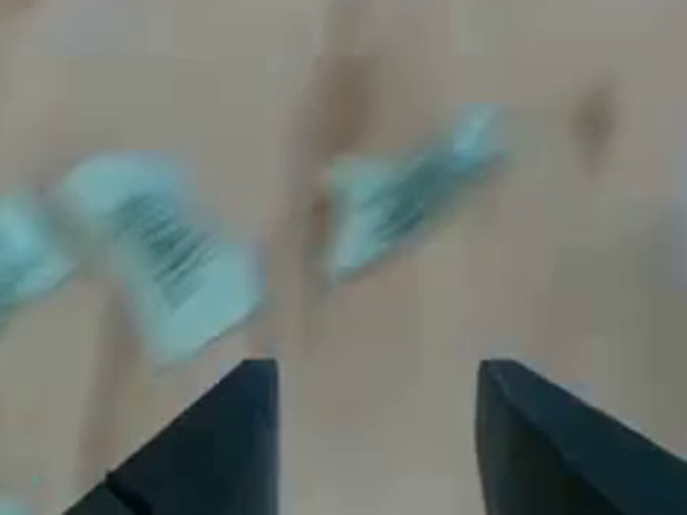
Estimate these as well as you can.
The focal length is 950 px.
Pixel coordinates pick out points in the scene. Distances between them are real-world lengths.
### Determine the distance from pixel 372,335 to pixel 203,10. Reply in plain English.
Straight-line distance, pixel 372,335 to pixel 203,10: 114 mm.

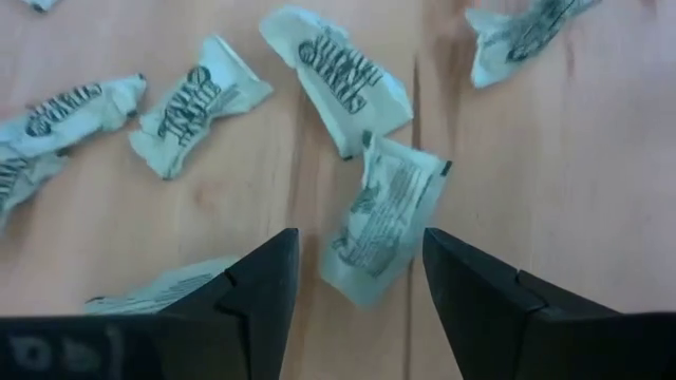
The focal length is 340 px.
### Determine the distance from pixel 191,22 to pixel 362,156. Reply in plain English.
Straight-line distance, pixel 191,22 to pixel 362,156: 96 mm.

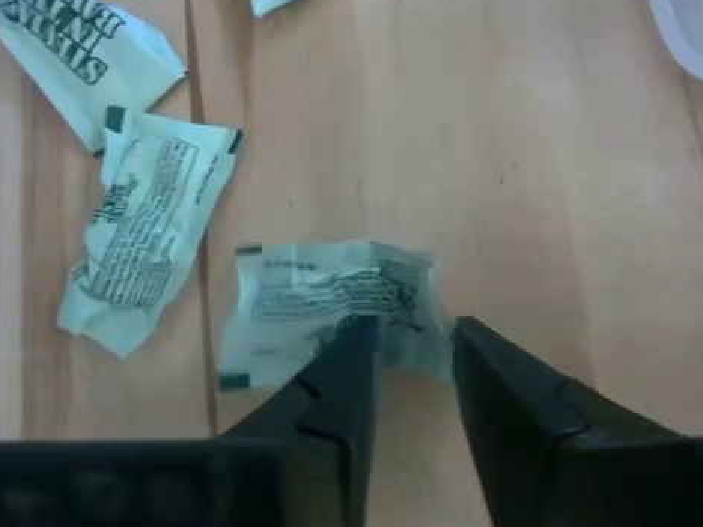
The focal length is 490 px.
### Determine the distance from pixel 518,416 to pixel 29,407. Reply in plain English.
Straight-line distance, pixel 518,416 to pixel 29,407: 109 mm.

